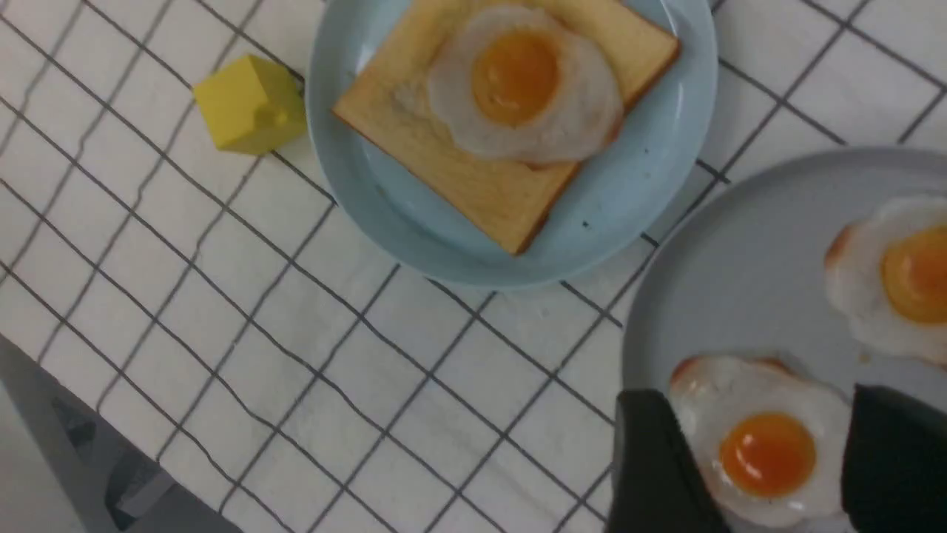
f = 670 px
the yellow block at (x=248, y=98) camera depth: 12.6 in
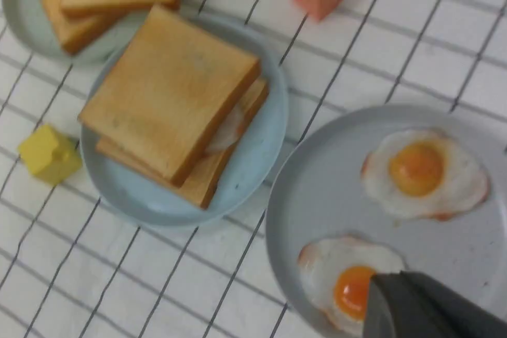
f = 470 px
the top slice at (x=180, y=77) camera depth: 15.3 in
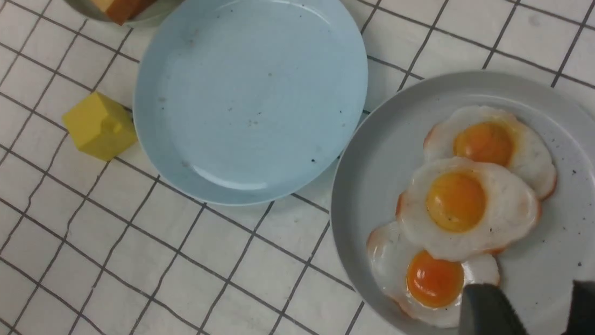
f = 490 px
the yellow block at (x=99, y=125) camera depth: 14.8 in
